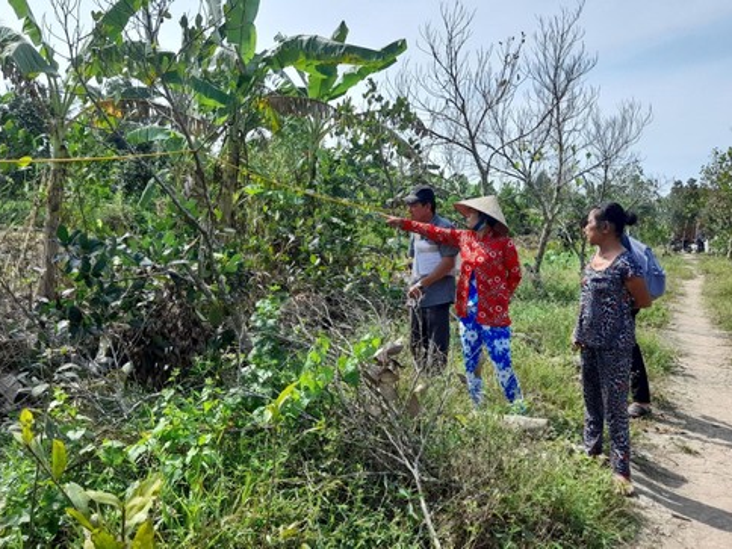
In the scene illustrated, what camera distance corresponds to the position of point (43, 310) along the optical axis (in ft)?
12.8

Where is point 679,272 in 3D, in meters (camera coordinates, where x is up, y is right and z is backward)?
(0.05, 9.19, -18.80)

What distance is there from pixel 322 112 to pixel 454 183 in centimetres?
448

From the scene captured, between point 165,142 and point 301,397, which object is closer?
point 301,397

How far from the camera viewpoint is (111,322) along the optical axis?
418 centimetres

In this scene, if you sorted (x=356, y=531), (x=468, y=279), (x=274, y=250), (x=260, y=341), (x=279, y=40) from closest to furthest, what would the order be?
(x=356, y=531) → (x=260, y=341) → (x=468, y=279) → (x=279, y=40) → (x=274, y=250)

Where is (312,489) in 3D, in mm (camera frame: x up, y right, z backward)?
(-896, -226, -2561)

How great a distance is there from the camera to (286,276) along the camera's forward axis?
5.91 m

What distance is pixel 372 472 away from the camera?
2745 mm

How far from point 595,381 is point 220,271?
2.37 meters

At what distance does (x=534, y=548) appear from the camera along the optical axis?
2.67m

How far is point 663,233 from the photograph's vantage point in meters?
22.8

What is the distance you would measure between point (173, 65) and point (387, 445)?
2506 mm

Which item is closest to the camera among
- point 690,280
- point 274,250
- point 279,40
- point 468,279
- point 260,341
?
point 260,341

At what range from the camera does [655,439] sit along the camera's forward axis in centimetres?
435

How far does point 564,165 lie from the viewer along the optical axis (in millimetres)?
10308

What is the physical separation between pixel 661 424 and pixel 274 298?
3.01 metres

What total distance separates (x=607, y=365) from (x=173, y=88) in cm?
315

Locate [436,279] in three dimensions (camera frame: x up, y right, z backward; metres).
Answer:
(-0.03, 0.47, -4.17)

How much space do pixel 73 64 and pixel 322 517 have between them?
2.74 meters

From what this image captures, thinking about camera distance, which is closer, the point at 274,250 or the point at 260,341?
the point at 260,341

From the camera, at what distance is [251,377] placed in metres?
3.17

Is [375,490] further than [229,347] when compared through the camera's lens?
No
